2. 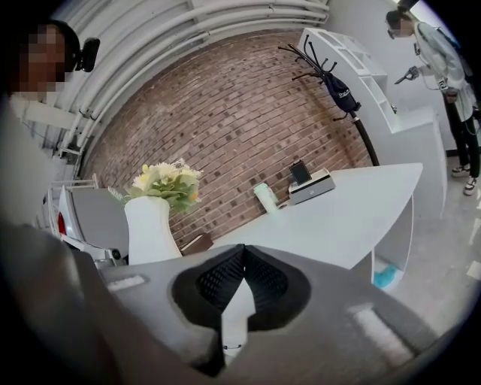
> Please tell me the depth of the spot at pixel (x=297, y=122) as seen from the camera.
About 75 centimetres
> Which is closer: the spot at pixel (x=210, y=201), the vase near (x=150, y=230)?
The vase near (x=150, y=230)
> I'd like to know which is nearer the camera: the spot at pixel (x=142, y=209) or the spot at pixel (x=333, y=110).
The spot at pixel (x=142, y=209)
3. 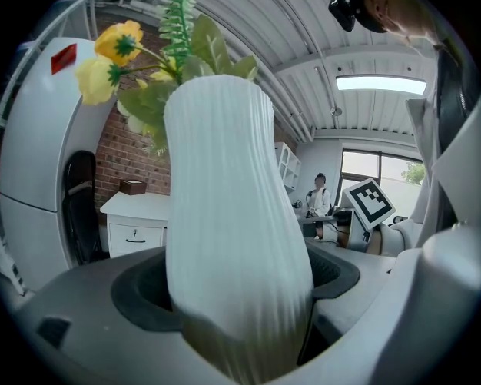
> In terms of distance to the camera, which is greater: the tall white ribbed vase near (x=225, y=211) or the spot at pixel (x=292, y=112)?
The spot at pixel (x=292, y=112)
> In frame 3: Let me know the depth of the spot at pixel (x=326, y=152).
About 230 centimetres
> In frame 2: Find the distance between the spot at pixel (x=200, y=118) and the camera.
About 78 centimetres
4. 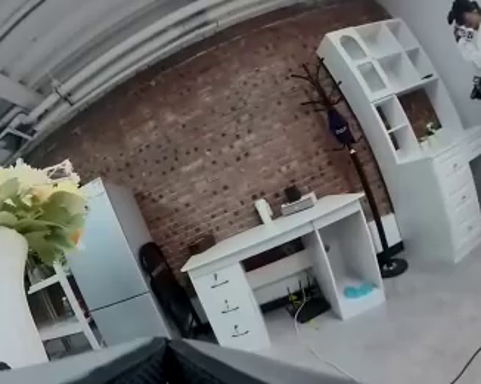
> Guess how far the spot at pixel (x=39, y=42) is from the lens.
About 130 centimetres
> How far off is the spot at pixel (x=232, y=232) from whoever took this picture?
About 199 centimetres
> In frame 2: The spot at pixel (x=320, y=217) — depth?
About 39 centimetres
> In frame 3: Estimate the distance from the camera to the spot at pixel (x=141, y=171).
About 89 centimetres
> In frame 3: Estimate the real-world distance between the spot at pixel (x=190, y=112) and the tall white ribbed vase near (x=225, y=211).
About 7 centimetres
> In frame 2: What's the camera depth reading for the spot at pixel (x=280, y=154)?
About 78 centimetres
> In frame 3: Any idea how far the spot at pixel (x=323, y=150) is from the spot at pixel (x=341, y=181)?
About 88 centimetres
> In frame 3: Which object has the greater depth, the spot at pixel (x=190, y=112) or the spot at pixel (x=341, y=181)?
The spot at pixel (x=341, y=181)
